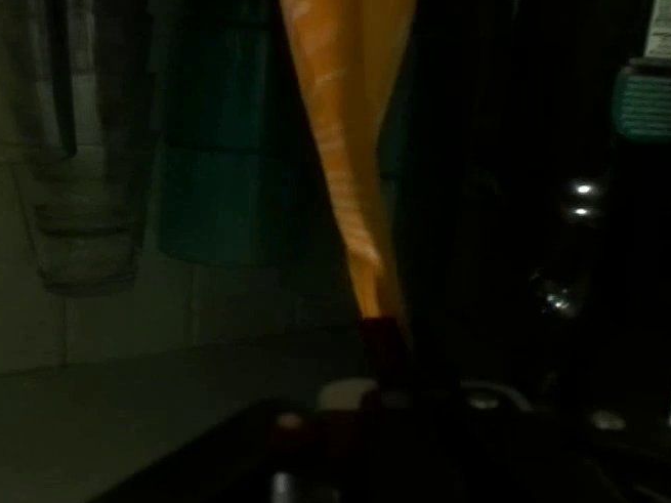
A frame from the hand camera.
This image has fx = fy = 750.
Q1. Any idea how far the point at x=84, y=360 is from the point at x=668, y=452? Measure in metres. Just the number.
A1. 0.382

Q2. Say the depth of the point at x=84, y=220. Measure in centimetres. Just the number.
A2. 36.3

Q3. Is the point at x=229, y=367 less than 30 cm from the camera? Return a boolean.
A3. False

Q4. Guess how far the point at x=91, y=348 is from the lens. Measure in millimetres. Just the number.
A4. 440

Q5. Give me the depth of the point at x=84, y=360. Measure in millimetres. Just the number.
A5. 439

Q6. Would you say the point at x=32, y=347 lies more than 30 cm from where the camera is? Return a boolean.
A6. True

